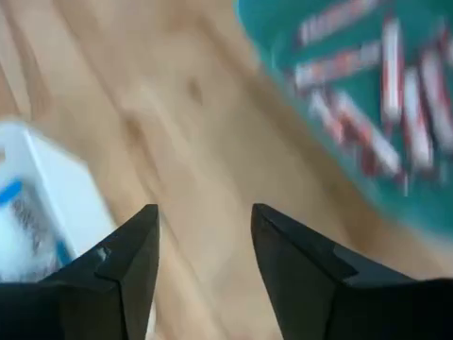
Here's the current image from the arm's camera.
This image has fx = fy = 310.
How far does the teal bin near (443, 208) lie from the point of view of this shot? Answer in millimetres. 191 mm
How much do the fingers need to go left or right to get in line with the teal bin? Answer in millimetres. right 153 mm
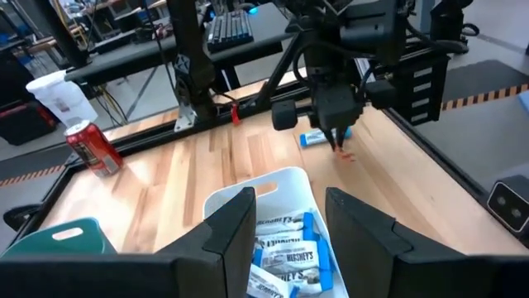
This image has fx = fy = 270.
How far does the white bin near (291, 198) lie from the point of view of this shot? Answer in millimetres. 372 mm
